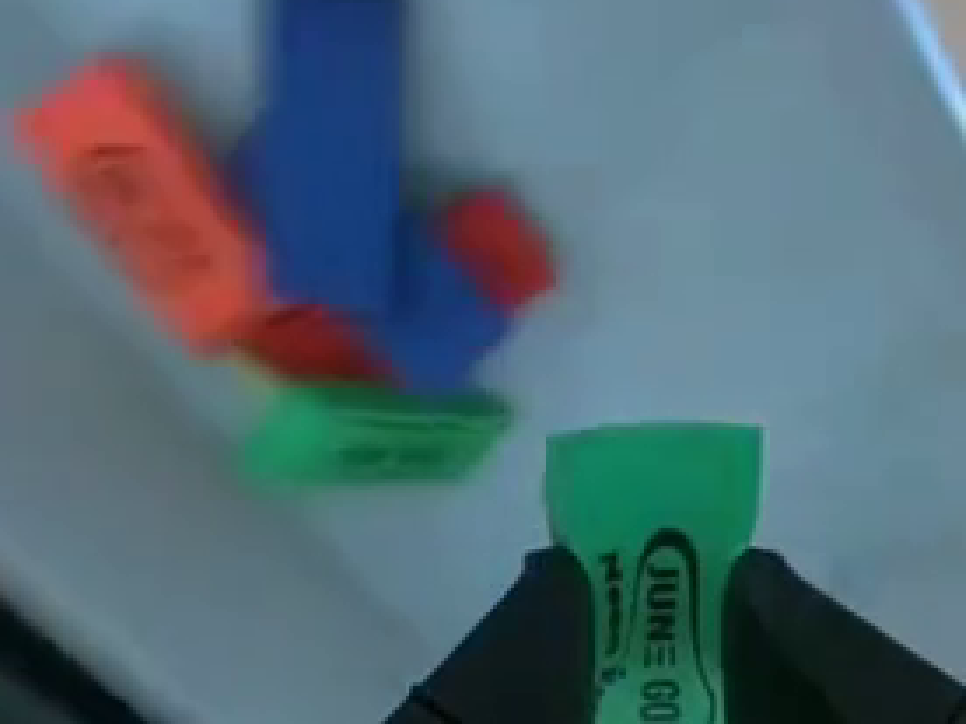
- How far is the green rectangular eraser seen at (348, 435) from where the picture was taken?
- Around 189 mm.
- length the green rectangular eraser seen at (348, 435) please
- Around 43 mm.
